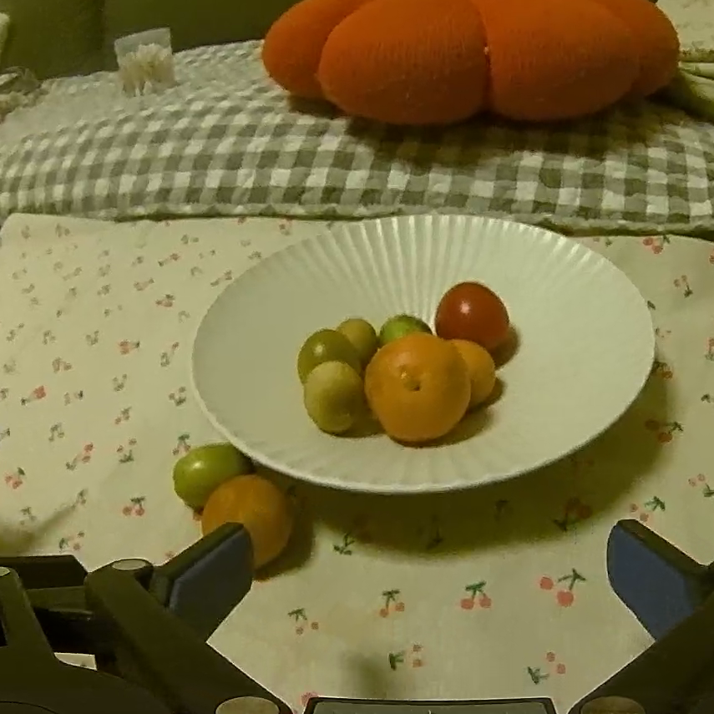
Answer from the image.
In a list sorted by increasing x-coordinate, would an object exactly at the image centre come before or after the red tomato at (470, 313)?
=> Before
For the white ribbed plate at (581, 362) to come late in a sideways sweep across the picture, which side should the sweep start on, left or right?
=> Left
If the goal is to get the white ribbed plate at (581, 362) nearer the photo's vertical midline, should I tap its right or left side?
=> Right
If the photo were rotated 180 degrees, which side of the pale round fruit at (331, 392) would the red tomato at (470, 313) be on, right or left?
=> Left
